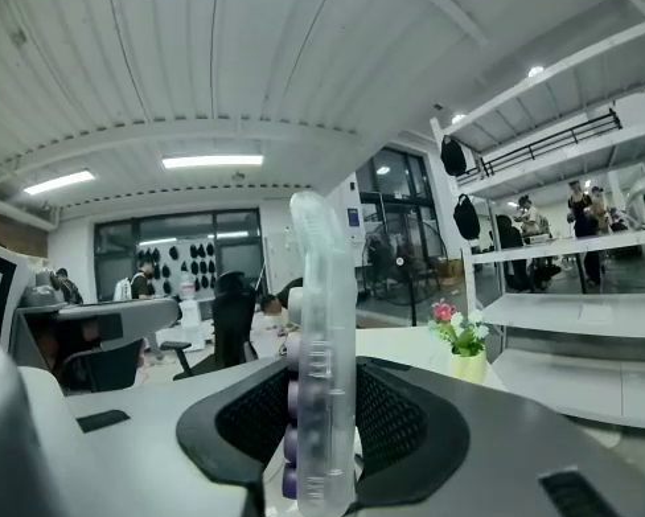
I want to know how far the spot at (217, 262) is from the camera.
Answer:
3.61 meters
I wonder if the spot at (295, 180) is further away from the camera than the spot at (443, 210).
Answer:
no
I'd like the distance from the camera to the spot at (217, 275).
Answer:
3.58 meters
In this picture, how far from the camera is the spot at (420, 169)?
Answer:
6.26 meters
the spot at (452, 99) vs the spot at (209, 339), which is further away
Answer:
the spot at (452, 99)
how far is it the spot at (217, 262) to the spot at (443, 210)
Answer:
6.74 meters
